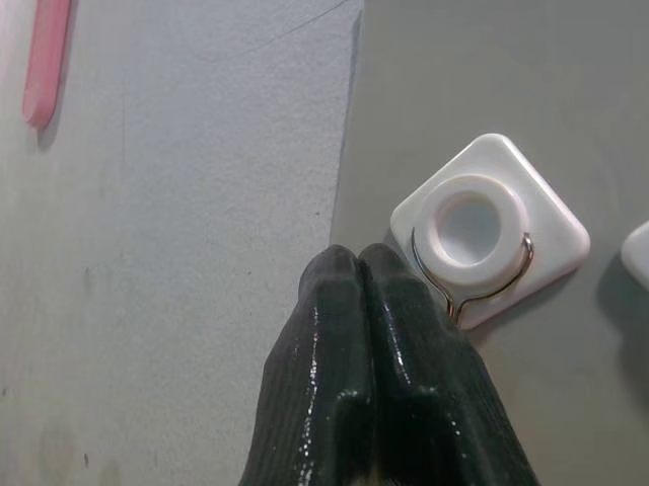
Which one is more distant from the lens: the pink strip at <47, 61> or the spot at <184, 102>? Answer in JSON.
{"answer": "pink strip at <47, 61>"}
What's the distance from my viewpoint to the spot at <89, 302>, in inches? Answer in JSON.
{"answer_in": 12.4}
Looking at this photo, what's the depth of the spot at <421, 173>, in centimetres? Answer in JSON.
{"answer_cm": 11.9}
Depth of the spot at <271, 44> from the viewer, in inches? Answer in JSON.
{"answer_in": 7.3}
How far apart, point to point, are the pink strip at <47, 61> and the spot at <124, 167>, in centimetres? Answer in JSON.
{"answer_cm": 27.1}
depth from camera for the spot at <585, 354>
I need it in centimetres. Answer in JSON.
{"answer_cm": 9.0}
